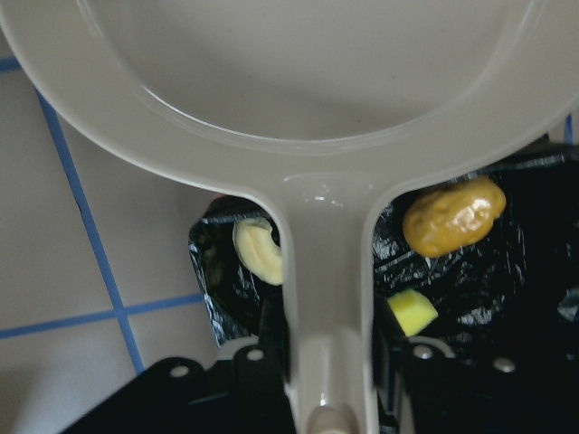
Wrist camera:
> What distance is point [455, 170] from the camera at, in inches?
~5.5 in
> Need to know if point [3, 406] is further from the camera than point [355, 137]. Return a boolean.
true
> From the camera, how far is point [182, 213], in inches?
~16.5 in
> Point [52, 227] — depth, in inches?
~16.1 in
